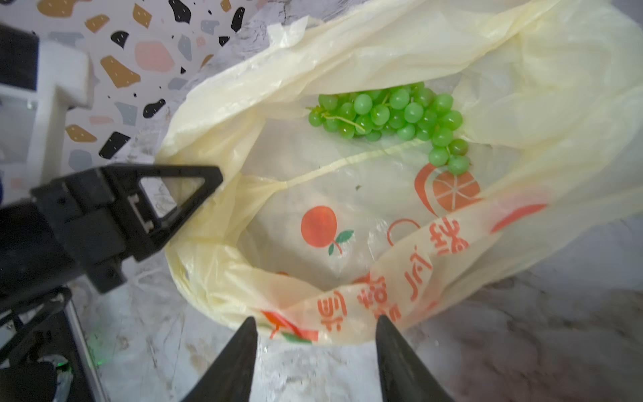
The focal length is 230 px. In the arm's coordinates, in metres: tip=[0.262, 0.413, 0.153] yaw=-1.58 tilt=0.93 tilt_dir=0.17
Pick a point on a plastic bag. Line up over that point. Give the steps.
Plastic bag: pixel (284, 252)
Going straight down, the gripper lands at: (343, 323)
Gap right in the image: about -0.069 m
Gap up in the image: about 0.064 m
Image right, in the arm's axes = (cos(yaw), sin(yaw)) = (cos(-1.58), sin(-1.58)) = (-0.009, -1.000)
Image up, in the arm's axes = (-sin(yaw), cos(yaw)) = (1.000, -0.009)
Move = gap right * image right + gap up * image up = -0.069 * (-0.009, -1.000) + 0.064 * (1.000, -0.009) = (0.065, 0.068) m
Target = tip + move = (0.262, 0.413) + (0.065, 0.068) = (0.327, 0.481) m
Distance to move = sqrt(0.065^2 + 0.068^2) = 0.094 m
Already lined up (within 0.02 m)? 0.094 >= 0.02, so no
